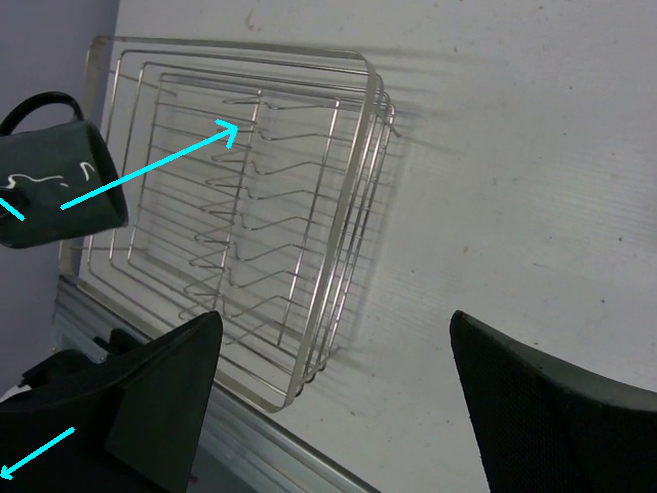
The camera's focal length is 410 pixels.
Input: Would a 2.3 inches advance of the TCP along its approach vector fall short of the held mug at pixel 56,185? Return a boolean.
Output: true
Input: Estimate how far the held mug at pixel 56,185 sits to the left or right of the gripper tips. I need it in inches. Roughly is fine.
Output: left: 8 inches
